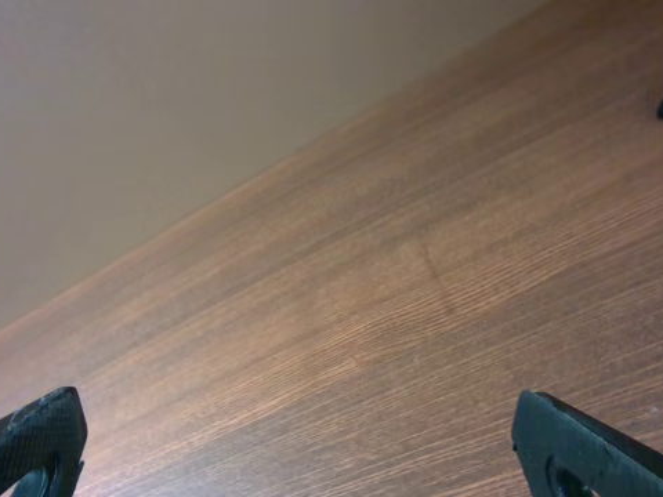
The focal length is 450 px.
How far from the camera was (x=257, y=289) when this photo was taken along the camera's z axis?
42.4cm

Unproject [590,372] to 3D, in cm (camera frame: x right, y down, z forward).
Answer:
(13.2, 6.3, 23.5)

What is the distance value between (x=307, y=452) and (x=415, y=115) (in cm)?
39.1

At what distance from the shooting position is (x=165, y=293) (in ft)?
1.661

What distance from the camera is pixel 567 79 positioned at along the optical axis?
430mm

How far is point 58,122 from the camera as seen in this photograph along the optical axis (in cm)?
52.2

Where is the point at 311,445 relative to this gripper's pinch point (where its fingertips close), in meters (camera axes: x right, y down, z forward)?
(-0.008, 0.088, 0.183)

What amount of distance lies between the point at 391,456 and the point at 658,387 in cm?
13.5

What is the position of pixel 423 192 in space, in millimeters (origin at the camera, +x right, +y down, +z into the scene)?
(82, -50, 408)

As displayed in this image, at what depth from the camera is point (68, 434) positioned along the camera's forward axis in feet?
0.279

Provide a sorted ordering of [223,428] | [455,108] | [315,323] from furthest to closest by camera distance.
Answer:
[455,108]
[315,323]
[223,428]

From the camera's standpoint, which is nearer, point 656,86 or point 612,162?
point 612,162

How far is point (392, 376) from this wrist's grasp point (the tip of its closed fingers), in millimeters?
203

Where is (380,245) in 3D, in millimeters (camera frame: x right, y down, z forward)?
(41, -3, 386)

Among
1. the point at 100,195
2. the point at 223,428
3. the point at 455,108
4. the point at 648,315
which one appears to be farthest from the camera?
the point at 100,195

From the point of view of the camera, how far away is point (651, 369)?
0.223 m

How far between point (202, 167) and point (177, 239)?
102 millimetres

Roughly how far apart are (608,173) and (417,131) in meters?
0.210

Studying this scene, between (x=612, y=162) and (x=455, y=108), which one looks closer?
(x=612, y=162)

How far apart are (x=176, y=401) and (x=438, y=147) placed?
339 mm

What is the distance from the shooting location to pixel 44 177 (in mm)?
556

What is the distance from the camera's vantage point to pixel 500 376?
25.6 cm

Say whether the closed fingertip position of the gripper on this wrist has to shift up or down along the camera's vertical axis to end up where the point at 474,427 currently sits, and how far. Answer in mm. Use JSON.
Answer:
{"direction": "down", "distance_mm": 61}

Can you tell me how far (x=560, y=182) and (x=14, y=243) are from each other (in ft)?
2.175

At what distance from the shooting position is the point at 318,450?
27.4cm

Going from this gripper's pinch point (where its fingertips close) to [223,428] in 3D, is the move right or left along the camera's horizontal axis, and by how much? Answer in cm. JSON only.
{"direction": "left", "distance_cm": 7.4}

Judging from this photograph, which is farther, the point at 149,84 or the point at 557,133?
the point at 149,84
